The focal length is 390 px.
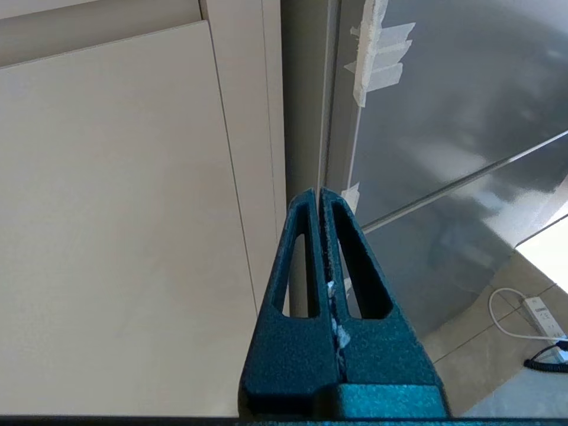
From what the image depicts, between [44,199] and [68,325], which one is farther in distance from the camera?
[68,325]

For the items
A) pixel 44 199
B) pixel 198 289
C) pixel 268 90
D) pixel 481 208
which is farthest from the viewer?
pixel 481 208

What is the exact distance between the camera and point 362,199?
17.64 inches

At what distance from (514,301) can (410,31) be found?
1.24m

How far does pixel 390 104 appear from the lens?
1.178 ft

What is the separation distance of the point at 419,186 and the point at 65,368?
52.5 cm

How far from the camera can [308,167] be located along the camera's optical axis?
0.45m

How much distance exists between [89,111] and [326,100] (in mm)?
205

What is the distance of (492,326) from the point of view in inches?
47.70

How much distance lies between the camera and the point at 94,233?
1.274 ft

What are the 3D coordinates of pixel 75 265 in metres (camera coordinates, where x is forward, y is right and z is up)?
(0.403, -0.219, -0.055)

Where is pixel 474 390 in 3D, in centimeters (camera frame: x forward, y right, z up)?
(108.5, 54.1, -50.2)

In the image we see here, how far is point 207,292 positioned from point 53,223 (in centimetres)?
25.5

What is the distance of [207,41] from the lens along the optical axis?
319mm

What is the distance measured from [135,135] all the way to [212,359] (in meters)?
0.51

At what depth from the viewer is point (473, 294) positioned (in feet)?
3.64

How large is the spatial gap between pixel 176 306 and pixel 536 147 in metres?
0.60

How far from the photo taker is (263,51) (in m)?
0.35

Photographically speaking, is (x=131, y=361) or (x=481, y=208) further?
(x=481, y=208)

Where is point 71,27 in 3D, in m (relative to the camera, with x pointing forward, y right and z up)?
(0.268, -0.148, 0.129)

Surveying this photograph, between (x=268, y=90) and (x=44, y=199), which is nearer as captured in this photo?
(x=44, y=199)

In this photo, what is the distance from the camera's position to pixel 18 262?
0.36 metres

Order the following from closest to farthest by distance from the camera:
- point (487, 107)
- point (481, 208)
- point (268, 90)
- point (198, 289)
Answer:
point (268, 90) < point (487, 107) < point (198, 289) < point (481, 208)
